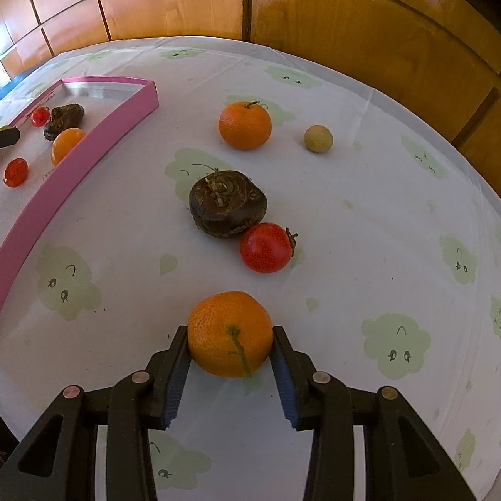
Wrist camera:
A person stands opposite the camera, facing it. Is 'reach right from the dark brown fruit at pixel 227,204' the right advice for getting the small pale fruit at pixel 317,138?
no

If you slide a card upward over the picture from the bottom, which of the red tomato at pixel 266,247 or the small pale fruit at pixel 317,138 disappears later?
the small pale fruit

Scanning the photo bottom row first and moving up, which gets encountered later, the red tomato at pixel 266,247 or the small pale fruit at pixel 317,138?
the small pale fruit

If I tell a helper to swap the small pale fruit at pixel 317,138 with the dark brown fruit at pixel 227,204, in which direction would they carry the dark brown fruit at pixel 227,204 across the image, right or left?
right

